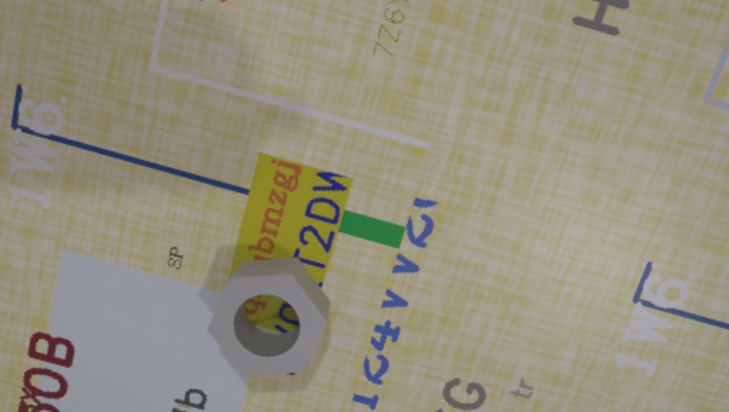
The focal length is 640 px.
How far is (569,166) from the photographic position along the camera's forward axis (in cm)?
23.8

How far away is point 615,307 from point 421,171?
0.092m

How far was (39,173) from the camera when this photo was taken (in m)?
0.242

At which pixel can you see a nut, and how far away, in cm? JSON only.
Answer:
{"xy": [253, 340], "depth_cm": 24.3}

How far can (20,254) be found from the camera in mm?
249

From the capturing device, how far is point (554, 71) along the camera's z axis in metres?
0.231

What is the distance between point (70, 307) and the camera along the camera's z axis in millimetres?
253

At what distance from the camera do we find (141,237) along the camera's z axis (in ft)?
0.809

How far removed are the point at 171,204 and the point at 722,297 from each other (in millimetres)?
214

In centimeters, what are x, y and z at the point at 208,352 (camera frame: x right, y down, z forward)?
(-6.3, 6.0, 25.7)

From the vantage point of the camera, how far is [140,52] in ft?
0.760

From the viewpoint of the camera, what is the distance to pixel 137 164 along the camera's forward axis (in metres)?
0.241

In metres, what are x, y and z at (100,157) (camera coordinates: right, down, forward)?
(-0.100, -0.018, 0.240)

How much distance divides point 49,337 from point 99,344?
21mm
